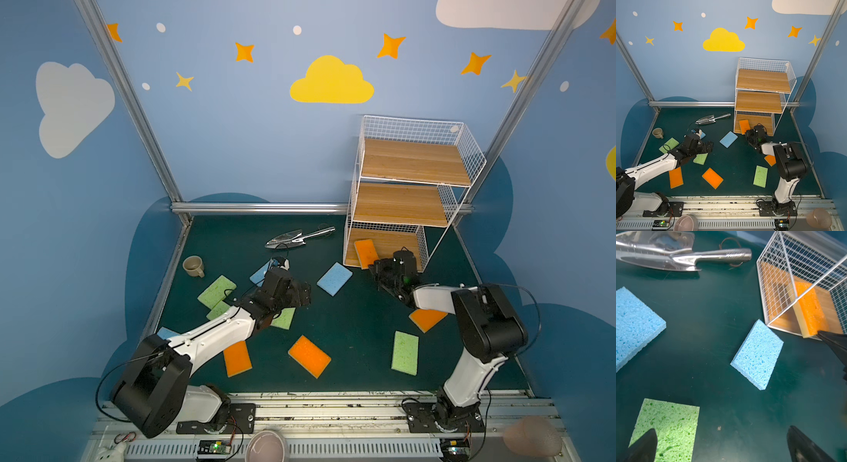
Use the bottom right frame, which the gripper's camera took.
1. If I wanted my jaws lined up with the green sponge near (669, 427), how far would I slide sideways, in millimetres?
61 millimetres to the left
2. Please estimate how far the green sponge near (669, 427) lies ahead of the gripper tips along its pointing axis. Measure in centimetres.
4.2 centimetres
